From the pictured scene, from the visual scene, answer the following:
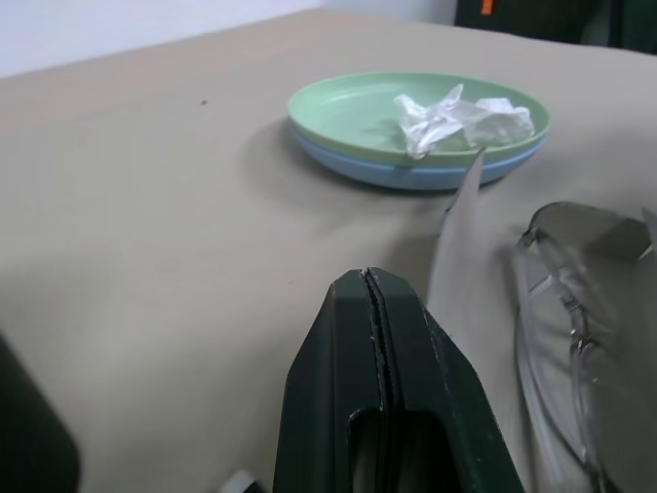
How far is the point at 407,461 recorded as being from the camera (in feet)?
0.197

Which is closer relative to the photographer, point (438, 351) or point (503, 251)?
point (438, 351)

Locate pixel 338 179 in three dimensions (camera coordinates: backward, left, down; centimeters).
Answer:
(-27.7, -0.8, -4.8)

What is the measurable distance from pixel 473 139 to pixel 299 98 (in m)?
0.145

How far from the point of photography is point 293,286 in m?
0.198

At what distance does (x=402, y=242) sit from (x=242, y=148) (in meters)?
0.161

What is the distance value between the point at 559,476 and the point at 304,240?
0.153 meters

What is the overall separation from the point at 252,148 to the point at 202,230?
107 millimetres

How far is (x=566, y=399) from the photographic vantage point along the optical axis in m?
0.146

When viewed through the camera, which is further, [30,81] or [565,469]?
[30,81]

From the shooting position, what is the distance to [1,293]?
197mm

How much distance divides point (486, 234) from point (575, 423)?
112 mm

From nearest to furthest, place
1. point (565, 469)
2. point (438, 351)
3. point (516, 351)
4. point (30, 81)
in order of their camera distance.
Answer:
point (438, 351), point (565, 469), point (516, 351), point (30, 81)

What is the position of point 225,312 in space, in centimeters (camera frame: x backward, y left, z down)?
(-18.5, 4.6, 3.0)

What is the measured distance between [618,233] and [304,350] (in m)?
0.197

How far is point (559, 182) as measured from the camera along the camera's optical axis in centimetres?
27.1

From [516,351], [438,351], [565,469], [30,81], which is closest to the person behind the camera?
[438,351]

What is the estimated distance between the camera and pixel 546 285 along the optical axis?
19.1 centimetres

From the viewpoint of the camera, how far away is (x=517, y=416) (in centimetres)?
14.2

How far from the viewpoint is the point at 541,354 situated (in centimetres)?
16.1

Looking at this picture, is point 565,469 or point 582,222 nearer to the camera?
point 565,469

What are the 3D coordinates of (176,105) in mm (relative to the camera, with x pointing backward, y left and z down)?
(-394, 148, -142)

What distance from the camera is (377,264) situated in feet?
0.688
